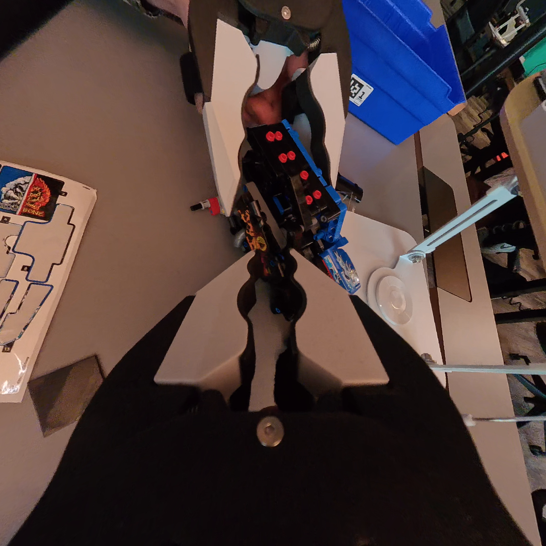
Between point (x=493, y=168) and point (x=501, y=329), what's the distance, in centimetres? 132.8cm
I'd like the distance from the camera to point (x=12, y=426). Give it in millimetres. 125mm
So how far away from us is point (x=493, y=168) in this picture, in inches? 72.8in
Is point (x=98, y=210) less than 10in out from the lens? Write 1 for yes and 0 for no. 1
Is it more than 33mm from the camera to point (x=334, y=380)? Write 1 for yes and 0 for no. 1
